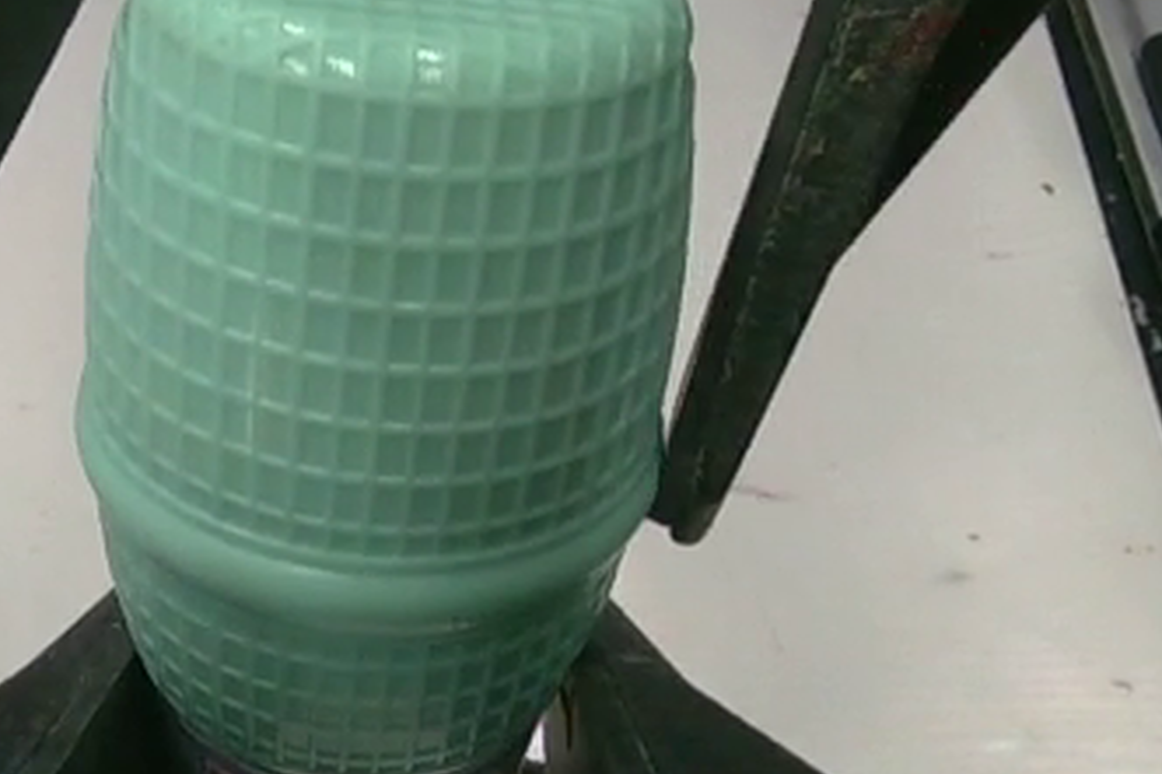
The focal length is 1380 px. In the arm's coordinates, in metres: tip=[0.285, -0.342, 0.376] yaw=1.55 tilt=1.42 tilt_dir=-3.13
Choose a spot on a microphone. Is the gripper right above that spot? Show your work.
Microphone: pixel (386, 246)
Going straight down, the gripper lands at: (370, 610)
Offset right in the picture ≈ 0.018 m
Offset up in the picture ≈ -0.010 m (measured parallel to the ground, though from here the point appears above the landing spot)
Picture right, in the arm's axes = (cos(yaw), sin(yaw)) = (cos(1.55), sin(1.55)) = (0.021, 1.000)
Picture up, in the arm's axes = (-sin(yaw), cos(yaw)) = (-1.000, 0.021)
Move = offset right × picture right + offset up × picture up = 0.018 × (0.021, 1.000) + (-0.010) × (-1.000, 0.021) = (0.010, 0.018) m
New position = tip + move = (0.285, -0.342) + (0.010, 0.018) = (0.295, -0.324) m
Distance to move = √(0.010² + 0.018²) = 0.021 m
Lined up (within 0.02 m)? 0.021 ≥ 0.02, so no
